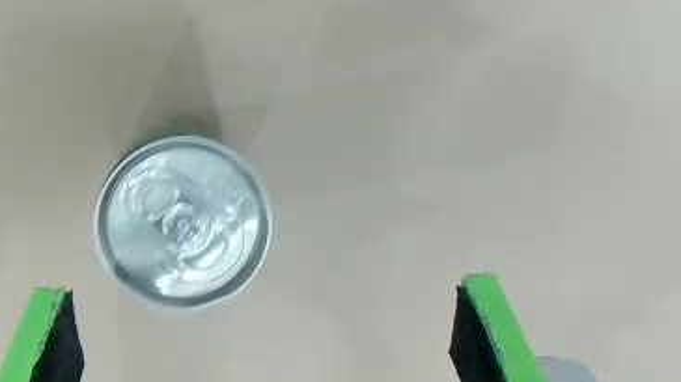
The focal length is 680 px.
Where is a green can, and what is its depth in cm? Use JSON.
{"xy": [183, 222], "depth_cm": 19.3}
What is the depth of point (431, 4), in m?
0.330
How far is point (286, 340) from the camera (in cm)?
33.7
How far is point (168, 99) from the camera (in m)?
0.319
